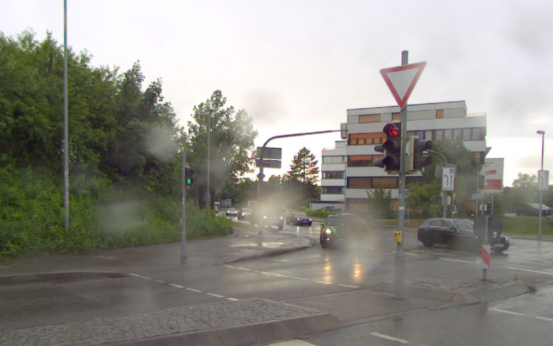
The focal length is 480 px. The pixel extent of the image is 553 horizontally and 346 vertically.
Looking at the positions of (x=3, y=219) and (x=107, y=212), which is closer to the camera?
(x=3, y=219)

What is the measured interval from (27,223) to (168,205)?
10.2 meters

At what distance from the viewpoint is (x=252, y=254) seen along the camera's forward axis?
51.5 feet

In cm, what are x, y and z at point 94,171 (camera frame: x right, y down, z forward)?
(-813, -10, 2049)

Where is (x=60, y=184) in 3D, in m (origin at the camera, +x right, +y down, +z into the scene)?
(-8.13, 0.38, 17.12)

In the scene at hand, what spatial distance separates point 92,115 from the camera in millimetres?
20961

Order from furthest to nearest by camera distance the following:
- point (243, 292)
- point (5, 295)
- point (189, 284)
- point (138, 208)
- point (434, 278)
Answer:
point (138, 208) > point (5, 295) > point (434, 278) > point (189, 284) > point (243, 292)

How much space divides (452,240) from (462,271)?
2.20 ft

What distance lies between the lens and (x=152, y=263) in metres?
12.4

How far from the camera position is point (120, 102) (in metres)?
21.8

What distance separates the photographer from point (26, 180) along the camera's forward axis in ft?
51.1

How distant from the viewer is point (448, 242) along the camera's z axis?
11.0 meters

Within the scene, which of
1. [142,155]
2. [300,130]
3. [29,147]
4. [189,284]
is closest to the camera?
[189,284]

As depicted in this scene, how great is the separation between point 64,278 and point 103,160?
13.0 metres

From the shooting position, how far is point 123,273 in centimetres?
1048

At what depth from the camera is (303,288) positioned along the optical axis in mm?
9271

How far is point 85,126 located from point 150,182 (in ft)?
18.3

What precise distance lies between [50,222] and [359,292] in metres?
9.79

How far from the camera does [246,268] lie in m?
12.2

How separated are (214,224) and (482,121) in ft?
180

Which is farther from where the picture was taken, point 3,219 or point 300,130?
point 300,130

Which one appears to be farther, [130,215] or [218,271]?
[130,215]

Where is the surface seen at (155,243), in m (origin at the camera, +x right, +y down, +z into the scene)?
(-4.50, 2.49, 17.15)
